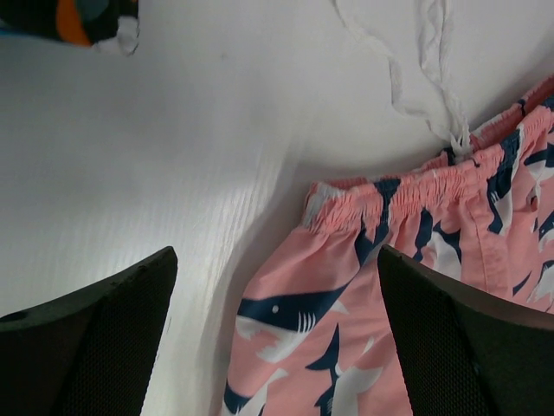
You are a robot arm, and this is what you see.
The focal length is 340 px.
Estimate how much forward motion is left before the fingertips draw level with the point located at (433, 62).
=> ~12.7 cm
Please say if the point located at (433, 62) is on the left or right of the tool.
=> right
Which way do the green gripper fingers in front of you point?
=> The gripper fingers are black, not green, and they point up and inward from the bottom corners.
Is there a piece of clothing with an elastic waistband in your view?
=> Yes, there is one on the right side of your view.
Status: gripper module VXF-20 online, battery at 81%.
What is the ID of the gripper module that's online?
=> VXF-20
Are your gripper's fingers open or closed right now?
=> Open, spread apart
